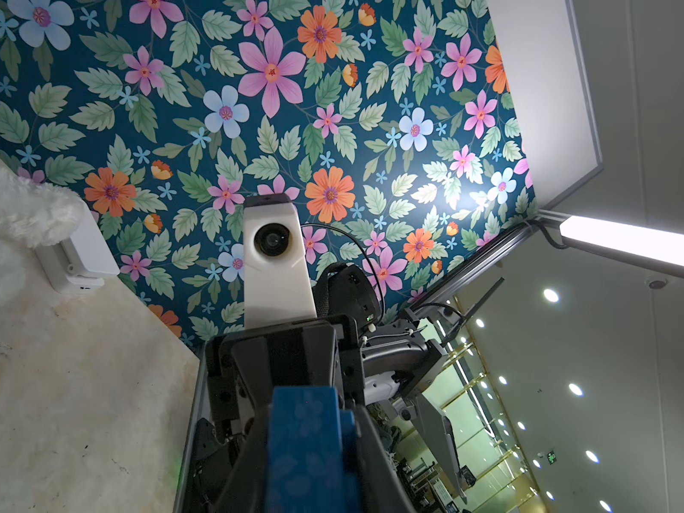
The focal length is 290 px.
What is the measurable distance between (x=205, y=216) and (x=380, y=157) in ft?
1.354

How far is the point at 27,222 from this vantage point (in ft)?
0.839

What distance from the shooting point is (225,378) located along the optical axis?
6.17 inches

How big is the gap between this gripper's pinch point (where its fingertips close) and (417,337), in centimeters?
35.0

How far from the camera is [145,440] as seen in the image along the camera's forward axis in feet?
1.194

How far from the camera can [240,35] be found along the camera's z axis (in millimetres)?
518

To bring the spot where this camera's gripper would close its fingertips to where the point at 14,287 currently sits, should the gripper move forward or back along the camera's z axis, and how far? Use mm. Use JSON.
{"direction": "forward", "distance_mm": 120}

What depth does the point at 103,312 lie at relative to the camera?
42.1cm

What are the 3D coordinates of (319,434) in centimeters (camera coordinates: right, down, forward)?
(-0.6, 4.3, 7.3)

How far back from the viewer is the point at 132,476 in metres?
0.319

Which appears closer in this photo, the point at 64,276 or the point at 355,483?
the point at 355,483

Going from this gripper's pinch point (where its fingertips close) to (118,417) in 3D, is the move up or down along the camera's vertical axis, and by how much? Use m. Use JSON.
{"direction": "down", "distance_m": 0.146}

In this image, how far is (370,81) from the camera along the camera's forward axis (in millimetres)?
622

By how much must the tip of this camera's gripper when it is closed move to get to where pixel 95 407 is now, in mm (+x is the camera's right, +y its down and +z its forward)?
(-296, 124, 230)

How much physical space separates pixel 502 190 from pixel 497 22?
378mm

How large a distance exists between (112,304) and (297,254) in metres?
0.473

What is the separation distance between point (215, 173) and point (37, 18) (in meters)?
0.337

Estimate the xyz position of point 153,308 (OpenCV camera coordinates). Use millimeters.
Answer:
(-426, 108, 604)

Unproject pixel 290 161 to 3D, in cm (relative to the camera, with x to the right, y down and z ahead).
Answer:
(-11.6, -19.2, 61.3)

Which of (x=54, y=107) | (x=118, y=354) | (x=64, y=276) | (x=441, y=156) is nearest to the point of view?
(x=64, y=276)

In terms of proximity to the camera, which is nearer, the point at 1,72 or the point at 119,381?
the point at 119,381

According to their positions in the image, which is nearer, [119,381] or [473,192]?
[119,381]

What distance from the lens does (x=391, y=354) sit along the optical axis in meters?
0.380

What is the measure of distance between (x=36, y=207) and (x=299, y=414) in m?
0.369

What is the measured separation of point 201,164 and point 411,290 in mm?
614

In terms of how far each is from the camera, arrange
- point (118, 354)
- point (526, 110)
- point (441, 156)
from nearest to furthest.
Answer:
point (118, 354) → point (441, 156) → point (526, 110)

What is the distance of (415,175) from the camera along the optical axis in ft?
2.394
